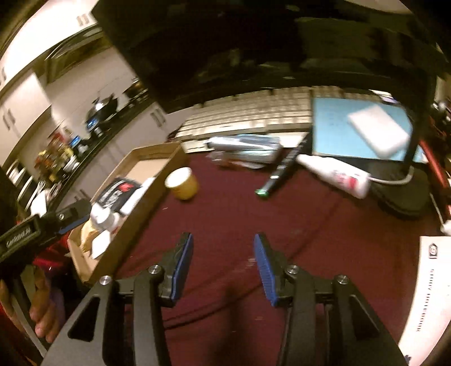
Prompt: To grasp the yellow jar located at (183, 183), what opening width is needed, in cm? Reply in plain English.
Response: The yellow jar located at (183, 183) is roughly 4.2 cm across.

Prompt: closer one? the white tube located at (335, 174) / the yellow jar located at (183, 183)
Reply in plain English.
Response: Between the white tube located at (335, 174) and the yellow jar located at (183, 183), the lens is nearest to the white tube.

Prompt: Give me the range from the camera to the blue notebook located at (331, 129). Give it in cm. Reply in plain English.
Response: The distance from the camera to the blue notebook located at (331, 129) is 19.4 cm.

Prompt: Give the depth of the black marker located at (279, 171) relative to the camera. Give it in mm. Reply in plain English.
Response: Looking through the camera, the black marker located at (279, 171) is about 208 mm away.

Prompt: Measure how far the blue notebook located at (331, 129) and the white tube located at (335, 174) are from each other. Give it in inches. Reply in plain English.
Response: The distance separating the blue notebook located at (331, 129) and the white tube located at (335, 174) is roughly 3.1 in.

